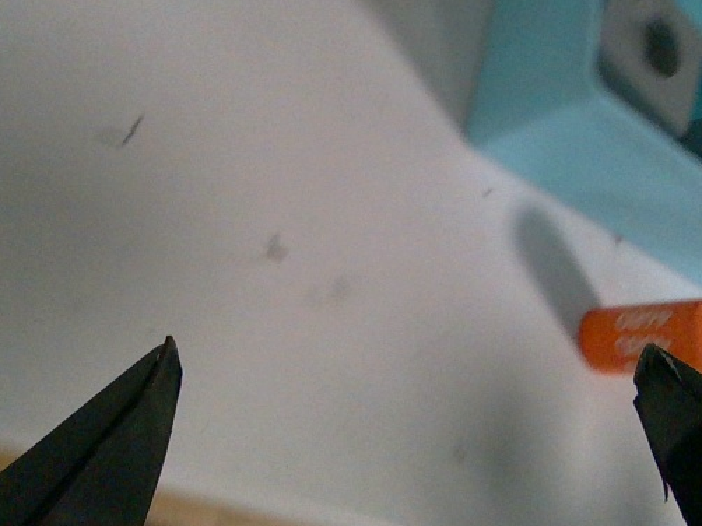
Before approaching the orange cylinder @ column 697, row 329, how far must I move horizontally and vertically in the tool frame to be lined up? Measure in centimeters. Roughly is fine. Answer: 19 to the right and 13 down
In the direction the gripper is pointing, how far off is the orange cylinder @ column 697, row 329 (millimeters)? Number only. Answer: 160
